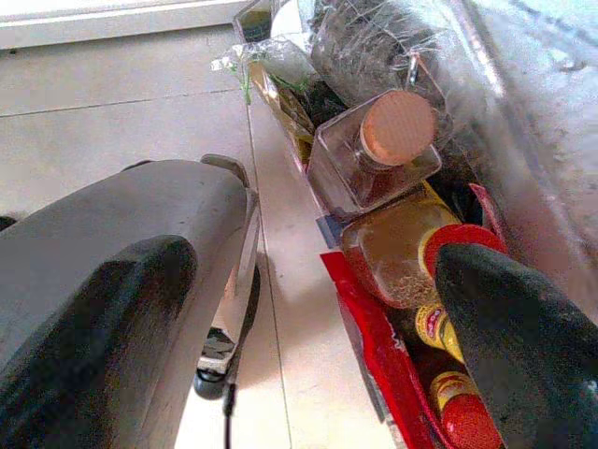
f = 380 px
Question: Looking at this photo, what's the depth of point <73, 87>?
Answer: 55.0cm.

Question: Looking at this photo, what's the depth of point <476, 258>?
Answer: 8.4cm.

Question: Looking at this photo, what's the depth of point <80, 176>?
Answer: 54.7cm.

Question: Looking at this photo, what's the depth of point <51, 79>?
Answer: 54.9cm.

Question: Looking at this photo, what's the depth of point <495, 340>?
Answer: 7.5cm.

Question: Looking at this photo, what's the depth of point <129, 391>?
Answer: 6.8cm.

